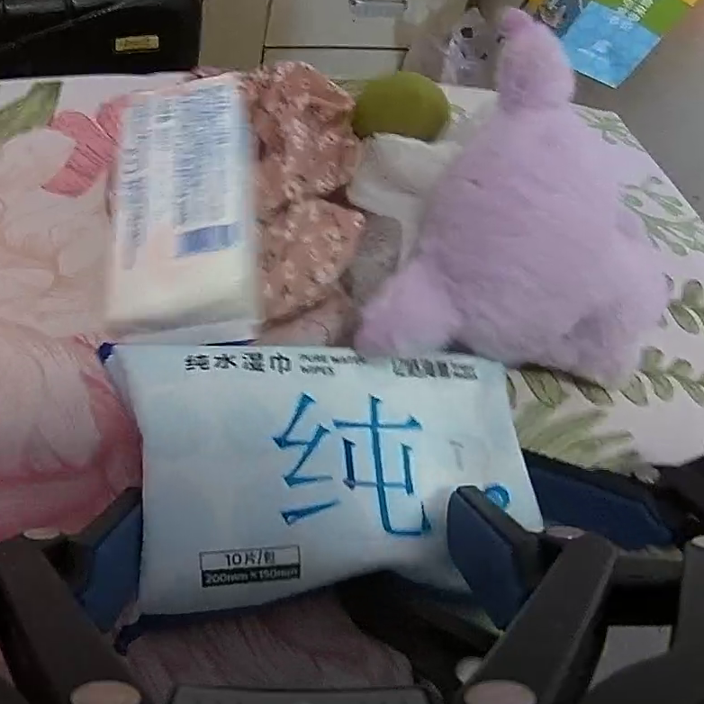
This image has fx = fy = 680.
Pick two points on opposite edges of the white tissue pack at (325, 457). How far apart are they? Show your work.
Actual size ≈ 5.7 cm
Opposite edges: (317, 349), (334, 580)
Size in pixels = √((334 − 317)² + (580 − 349)²) = 232 px
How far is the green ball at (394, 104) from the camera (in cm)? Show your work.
Actual size ≈ 3.4 cm
Opposite edges: (357, 102), (449, 108)
Size in pixels = √((449 − 357)² + (108 − 102)²) = 92 px
Distance = focal length × actual size / size in pixels = 680 × 3.4 / 92 = 25.1 cm
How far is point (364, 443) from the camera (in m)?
0.16
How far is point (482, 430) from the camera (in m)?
0.17
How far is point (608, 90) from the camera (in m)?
0.73
